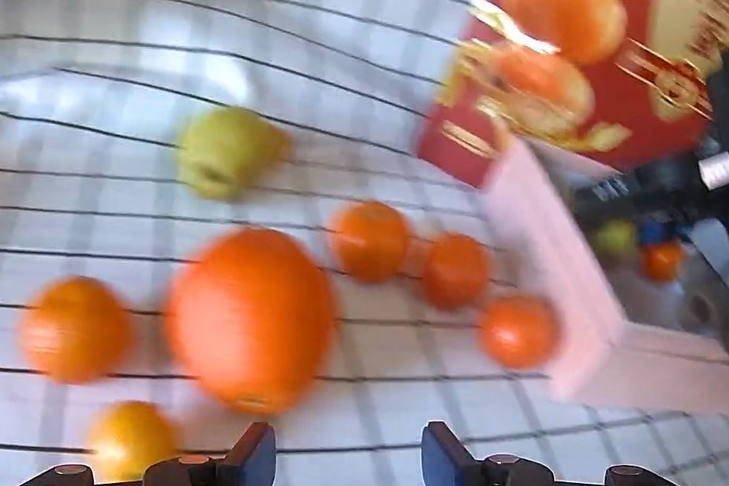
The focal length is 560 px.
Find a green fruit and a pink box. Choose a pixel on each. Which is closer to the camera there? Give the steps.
Green fruit: pixel (224, 149), depth ~ 30.8 cm
Pink box: pixel (626, 353), depth ~ 27.8 cm
Comparison: 27.8 < 30.8
Closer: pink box
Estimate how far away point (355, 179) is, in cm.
41.3
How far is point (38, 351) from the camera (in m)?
0.20
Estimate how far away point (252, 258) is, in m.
0.22
